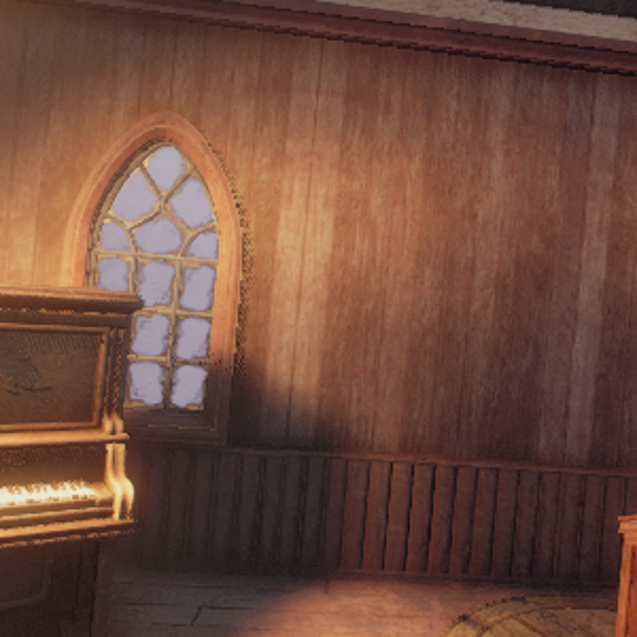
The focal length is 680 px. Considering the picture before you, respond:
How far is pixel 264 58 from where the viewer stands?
4.77 metres

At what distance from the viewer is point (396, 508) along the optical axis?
4.85 m

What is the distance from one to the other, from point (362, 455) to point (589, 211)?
2.41 metres

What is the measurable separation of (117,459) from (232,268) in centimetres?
156

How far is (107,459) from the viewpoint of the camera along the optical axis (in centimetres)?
372

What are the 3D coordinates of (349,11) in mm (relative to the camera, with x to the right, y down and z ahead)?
(233, -2144, 4639)

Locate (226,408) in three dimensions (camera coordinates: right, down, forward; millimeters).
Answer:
(-600, 605, 4810)

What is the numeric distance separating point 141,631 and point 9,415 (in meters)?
1.43

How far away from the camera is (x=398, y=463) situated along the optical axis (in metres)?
4.83

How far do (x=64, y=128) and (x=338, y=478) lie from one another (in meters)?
3.06

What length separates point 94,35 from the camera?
4.80m

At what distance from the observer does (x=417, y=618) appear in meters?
4.28

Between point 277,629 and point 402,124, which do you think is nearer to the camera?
point 277,629

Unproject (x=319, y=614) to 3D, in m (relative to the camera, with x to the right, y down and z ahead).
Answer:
(0.04, 1.81, 4.29)

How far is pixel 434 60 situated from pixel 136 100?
2.10m

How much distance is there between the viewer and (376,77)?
15.6 feet

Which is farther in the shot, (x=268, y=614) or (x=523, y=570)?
(x=523, y=570)

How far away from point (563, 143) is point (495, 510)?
270cm

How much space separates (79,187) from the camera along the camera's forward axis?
4.86m

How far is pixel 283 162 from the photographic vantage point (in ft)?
15.7

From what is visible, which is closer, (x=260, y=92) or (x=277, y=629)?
(x=277, y=629)
